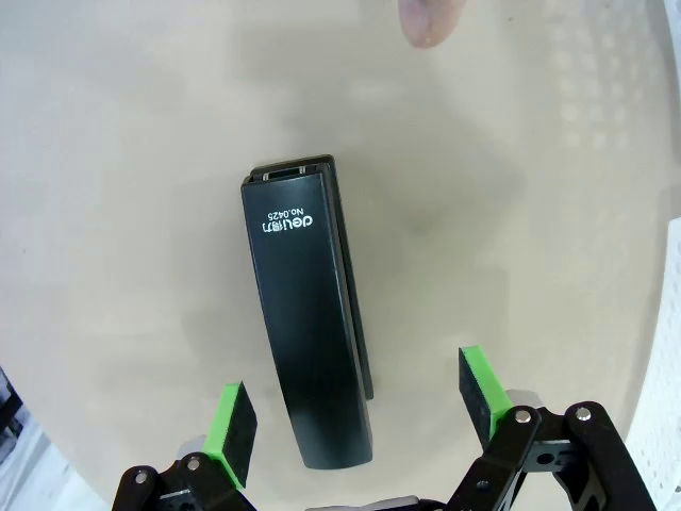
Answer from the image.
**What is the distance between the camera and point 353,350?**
approximately 12.6 centimeters

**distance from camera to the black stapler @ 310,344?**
approximately 12.5 centimeters

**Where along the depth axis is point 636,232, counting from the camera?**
approximately 15.9 centimeters

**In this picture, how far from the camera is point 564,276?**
approximately 16.8 centimeters

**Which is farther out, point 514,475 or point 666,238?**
point 666,238

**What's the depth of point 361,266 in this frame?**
approximately 16.6 centimeters

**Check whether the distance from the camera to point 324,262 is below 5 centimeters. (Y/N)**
N

